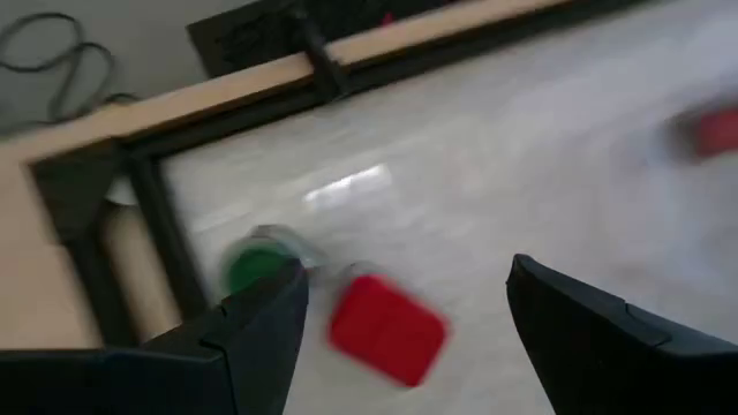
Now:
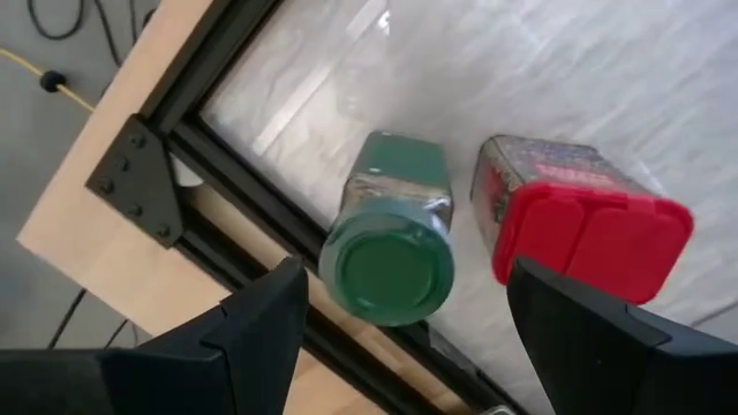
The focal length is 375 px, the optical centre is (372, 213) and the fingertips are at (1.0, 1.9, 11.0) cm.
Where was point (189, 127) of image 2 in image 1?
[151, 165]
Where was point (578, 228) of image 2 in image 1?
[383, 317]
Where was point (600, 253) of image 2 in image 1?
[393, 337]
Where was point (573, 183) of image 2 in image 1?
[391, 284]
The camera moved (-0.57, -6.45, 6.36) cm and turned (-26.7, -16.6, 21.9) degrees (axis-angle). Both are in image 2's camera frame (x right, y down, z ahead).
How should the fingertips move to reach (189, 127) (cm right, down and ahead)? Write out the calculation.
In image 1: (151, 165)
Lens distortion: small
Without the rotation = (151, 165) rotated by (26.7, 16.6, -21.9) degrees = (226, 58)
Shift in y = 58 - 127 = -69 px
Pixels from centre = 58 - 213 = -155 px
Depth = (focal length * move down - pixels from centre * move ahead) / shift = (375 * (-6.45) - (-155) * 6.36) / (-69) = (-2418.75 - (-985.8)) / (-69) = -1432.95 / (-69) = 20.8 cm
Right of the camera = (x - centre x) * depth / focal length = (189 - 372) * 20.8 / 375 = -10.2 cm
Down from the camera = (y - centre y) * depth / focal length = (127 - 213) * 20.8 / 375 = -4.8 cm
Offset = (right, down, depth) - fingertips = (-10.2, -4.8, 20.8) - (1.0, 1.9, 11.0) = (-11.2, -6.7, 9.8) cm
If I closed now, would that point be between the fingertips? no
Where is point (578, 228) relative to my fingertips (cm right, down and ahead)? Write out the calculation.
In image 1: (383, 317)
Lens distortion: small
Without the rotation = (383, 317) rotated by (26.7, 16.6, -21.9) degrees = (500, 108)
Shift in y = 108 - 228 = -120 px
Pixels from centre = 108 - 213 = -105 px
Depth = (focal length * move down - pixels from centre * move ahead) / shift = (375 * (-6.45) - (-105) * 6.36) / (-120) = (-2418.75 - (-667.8)) / (-120) = -1750.95 / (-120) = 14.6 cm
Right of the camera = (x - centre x) * depth / focal length = (578 - 372) * 14.6 / 375 = 8.0 cm
Down from the camera = (y - centre y) * depth / focal length = (228 - 213) * 14.6 / 375 = 0.6 cm
Offset = (right, down, depth) - fingertips = (8.0, 0.6, 14.6) - (1.0, 1.9, 11.0) = (7.0, -1.3, 3.6) cm
If I closed now, would that point be between the fingertips? no
